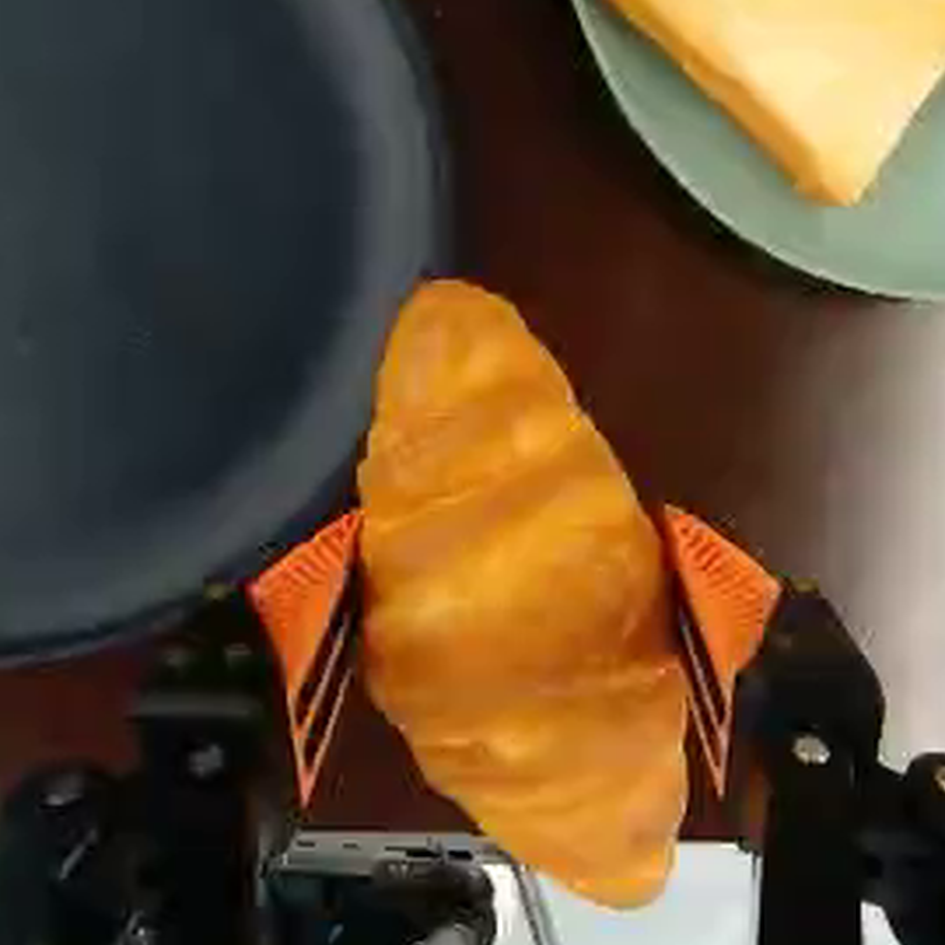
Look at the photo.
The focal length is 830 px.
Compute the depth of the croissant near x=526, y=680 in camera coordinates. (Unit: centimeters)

Approx. 15.4 centimeters

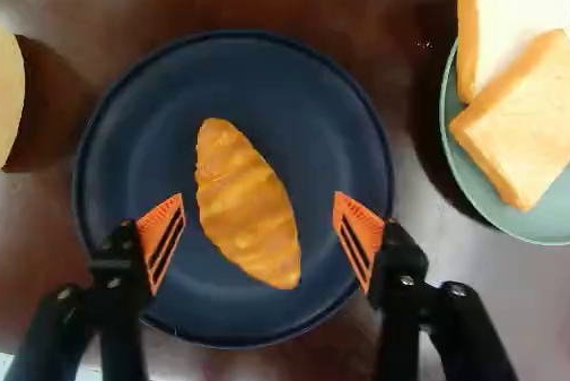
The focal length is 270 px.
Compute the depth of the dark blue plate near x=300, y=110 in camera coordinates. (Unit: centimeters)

Approx. 22.6 centimeters

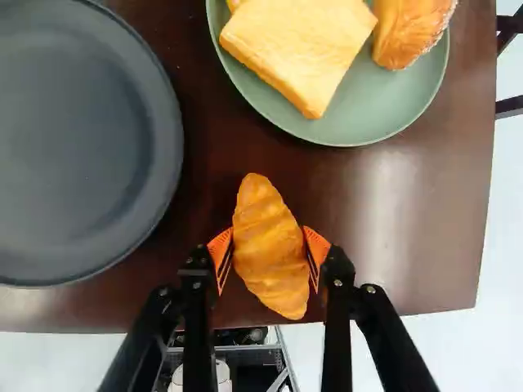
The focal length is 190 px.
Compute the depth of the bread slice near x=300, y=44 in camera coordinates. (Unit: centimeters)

Approx. 16.9 centimeters

